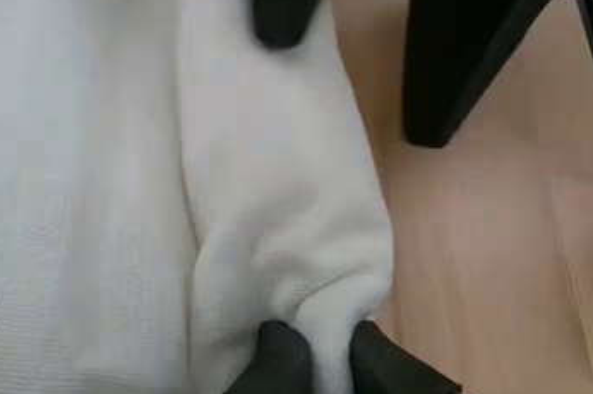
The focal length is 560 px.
the cloth at 45,185 position wrt fingertips	2.0 inches to the left; 1.4 inches up; 0.0 inches forward
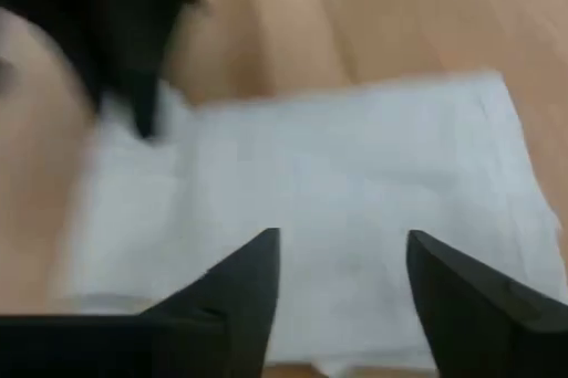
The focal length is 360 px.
the white soft cloth napkin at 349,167 position wrt fingertips	0.3 inches to the right; 0.0 inches up; 2.7 inches forward
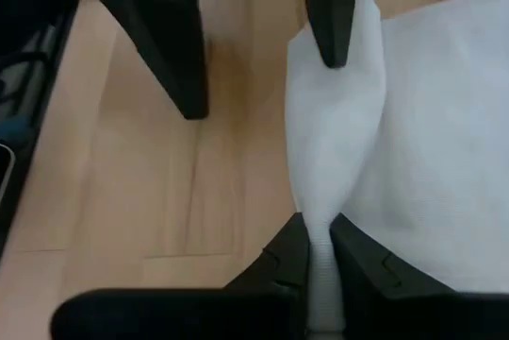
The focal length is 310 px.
the white soft cloth napkin at 438,132 position wrt fingertips	1.4 inches to the right; 1.3 inches up; 0.0 inches back
